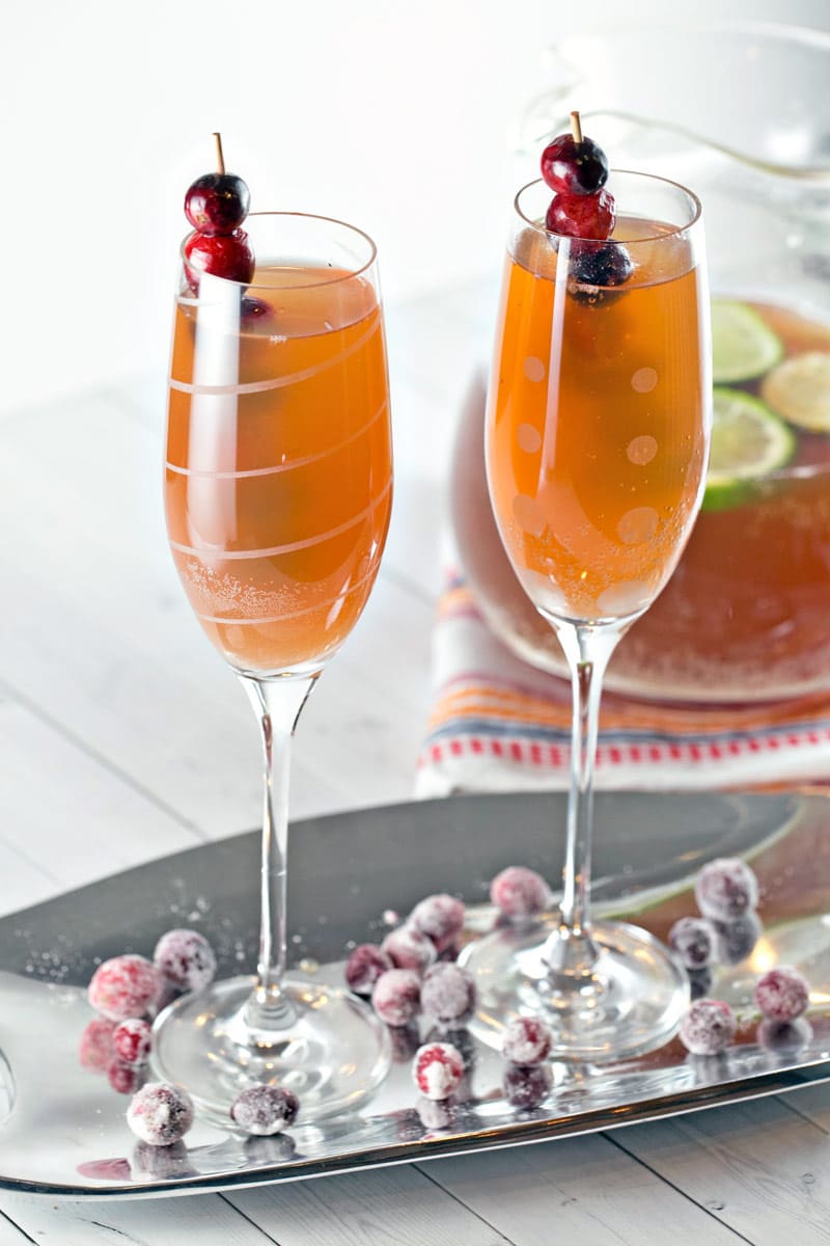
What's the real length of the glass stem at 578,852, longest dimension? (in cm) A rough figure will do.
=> about 10 cm
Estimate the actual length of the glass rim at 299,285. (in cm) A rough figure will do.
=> about 5 cm
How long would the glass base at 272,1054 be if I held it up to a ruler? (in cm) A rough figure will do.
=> about 6 cm
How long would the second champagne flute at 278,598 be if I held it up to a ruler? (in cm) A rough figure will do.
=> about 22 cm
